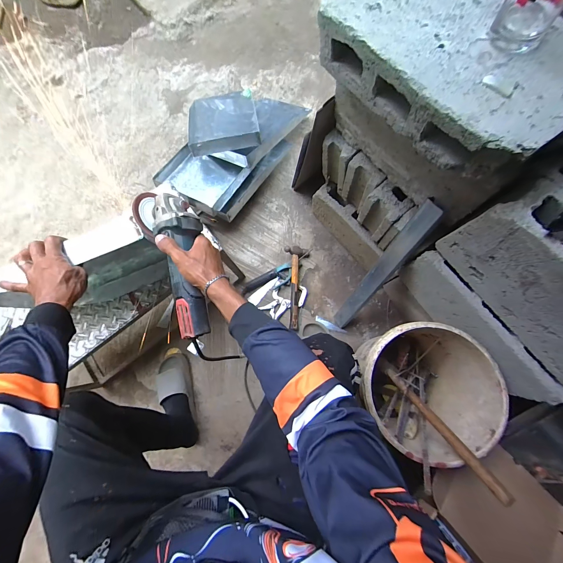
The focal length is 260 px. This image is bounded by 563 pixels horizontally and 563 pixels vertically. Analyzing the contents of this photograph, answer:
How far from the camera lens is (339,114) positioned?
0.638m

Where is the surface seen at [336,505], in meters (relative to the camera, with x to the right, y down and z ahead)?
(0.048, 0.197, 0.227)

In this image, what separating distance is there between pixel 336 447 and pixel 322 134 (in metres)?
0.728

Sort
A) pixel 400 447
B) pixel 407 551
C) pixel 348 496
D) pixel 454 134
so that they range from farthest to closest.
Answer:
pixel 400 447 > pixel 454 134 > pixel 348 496 > pixel 407 551

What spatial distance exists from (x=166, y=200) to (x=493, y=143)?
0.492m

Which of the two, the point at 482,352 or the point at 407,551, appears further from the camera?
the point at 482,352

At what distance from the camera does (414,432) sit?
66.0 cm

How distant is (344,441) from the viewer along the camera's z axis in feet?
0.907

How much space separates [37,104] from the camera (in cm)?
134.6

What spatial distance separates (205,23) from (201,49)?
0.156 metres

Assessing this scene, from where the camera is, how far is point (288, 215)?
1.089m

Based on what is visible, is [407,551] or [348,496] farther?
[348,496]

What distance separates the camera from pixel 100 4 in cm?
147.6

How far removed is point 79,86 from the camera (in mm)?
1346

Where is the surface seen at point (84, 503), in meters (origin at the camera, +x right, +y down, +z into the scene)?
(-0.319, 0.359, 0.418)

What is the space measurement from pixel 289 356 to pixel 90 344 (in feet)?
2.117

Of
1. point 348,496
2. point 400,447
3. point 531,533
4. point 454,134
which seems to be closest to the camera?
point 348,496

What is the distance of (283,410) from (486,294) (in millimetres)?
496

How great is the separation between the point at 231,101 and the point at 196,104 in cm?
16.4

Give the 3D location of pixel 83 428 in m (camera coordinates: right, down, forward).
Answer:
(-0.366, 0.271, 0.476)

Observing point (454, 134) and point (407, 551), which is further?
point (454, 134)

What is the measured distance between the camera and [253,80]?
1.260 meters

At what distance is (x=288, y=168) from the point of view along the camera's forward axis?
115.9cm
